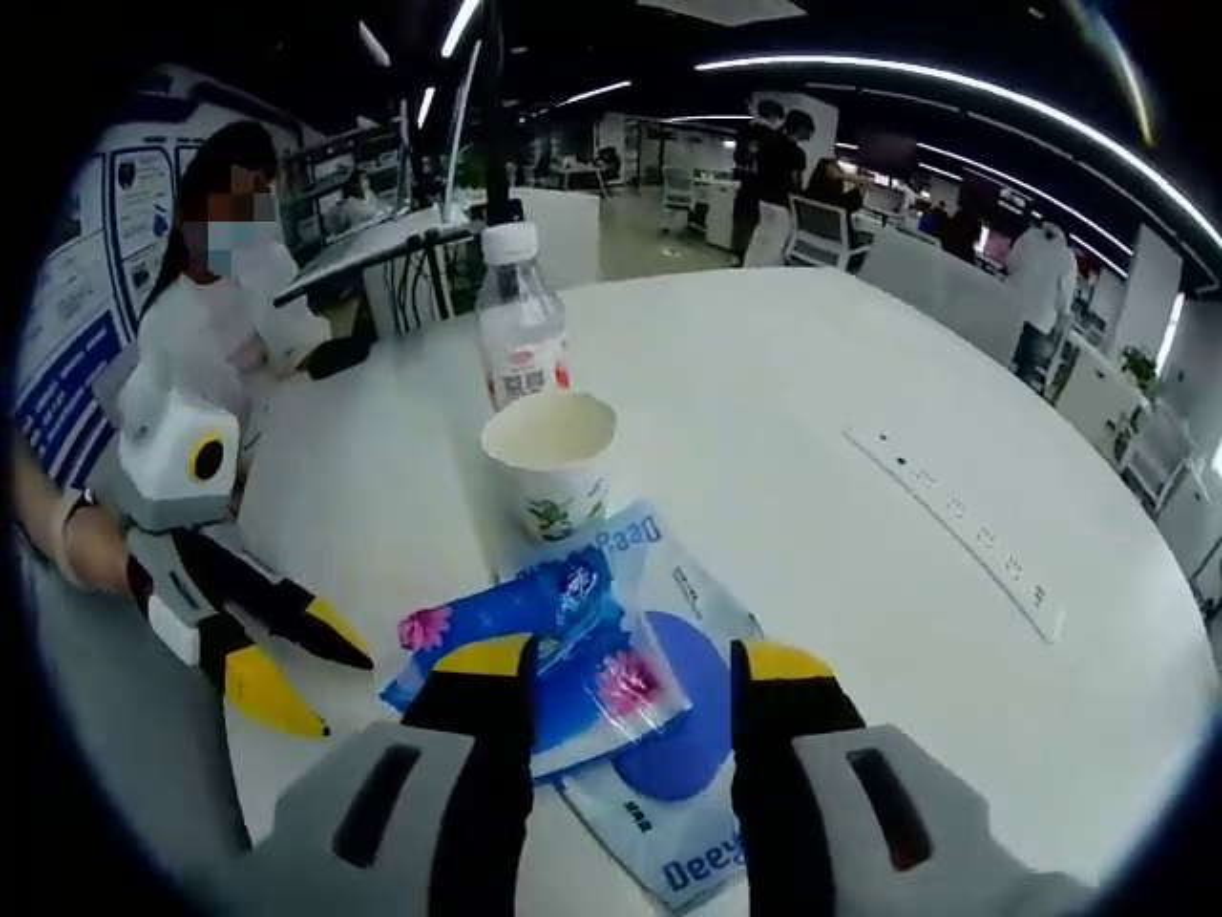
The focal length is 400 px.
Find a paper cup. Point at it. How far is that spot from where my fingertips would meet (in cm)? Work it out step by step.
Where the fingertips would meet: pixel (662, 629), depth ≈ 12.8 cm
Paper cup: pixel (548, 440), depth ≈ 23.4 cm
Forward = object depth - fingertip depth = 23.4 - 12.8 = 10.6 cm
Right of the fingertips ≈ -5.9 cm
Down from the fingertips ≈ -7.0 cm
Total distance = √(forward² + right² + down²) = √(10.6² + (-5.9)² + (-7.0)²) = 14.0 cm
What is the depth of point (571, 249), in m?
1.771
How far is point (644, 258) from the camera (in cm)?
314.1
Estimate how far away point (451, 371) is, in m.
0.406
